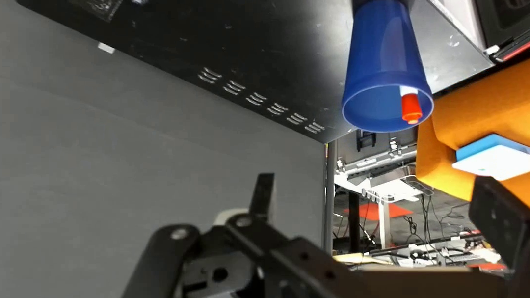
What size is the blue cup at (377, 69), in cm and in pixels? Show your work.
Real size ≈ 13.9 cm
Opposite edges: (359, 7), (395, 131)
Size in the image = √((395 - 359)² + (131 - 7)²) = 129 px
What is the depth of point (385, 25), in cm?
35.4
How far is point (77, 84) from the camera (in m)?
0.530
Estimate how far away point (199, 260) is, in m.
0.105
